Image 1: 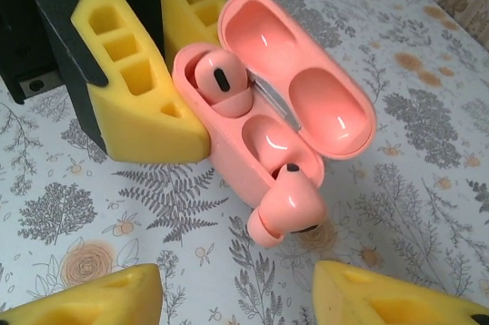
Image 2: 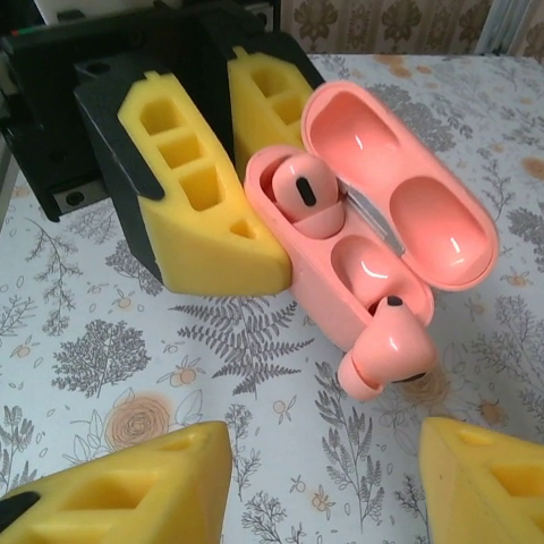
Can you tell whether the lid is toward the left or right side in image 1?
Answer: right
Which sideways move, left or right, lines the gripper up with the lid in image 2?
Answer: right
